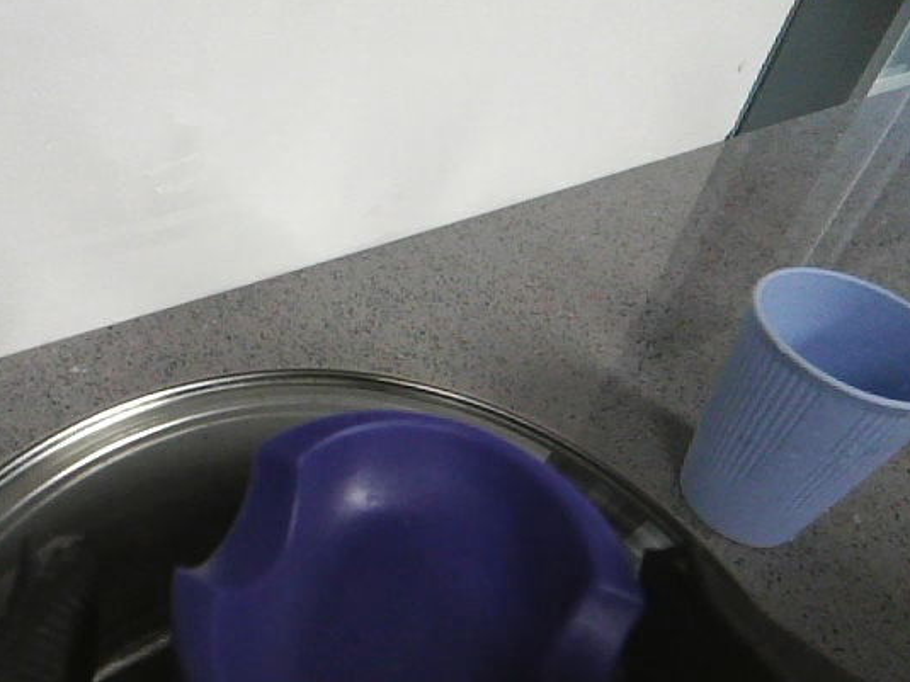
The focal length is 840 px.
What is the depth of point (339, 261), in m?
0.487
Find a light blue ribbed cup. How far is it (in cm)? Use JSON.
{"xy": [810, 407], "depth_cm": 31.5}
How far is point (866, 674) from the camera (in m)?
0.342
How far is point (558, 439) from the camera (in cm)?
19.9
